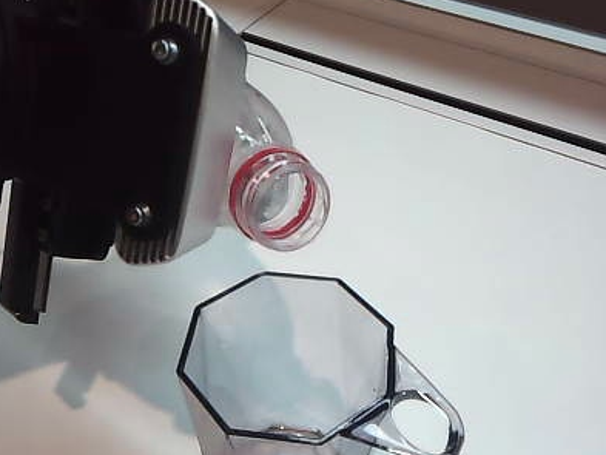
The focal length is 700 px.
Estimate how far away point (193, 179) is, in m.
0.195
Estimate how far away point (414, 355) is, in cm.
38.0
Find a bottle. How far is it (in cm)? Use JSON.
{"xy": [279, 195], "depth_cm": 22.5}
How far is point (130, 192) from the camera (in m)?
0.202
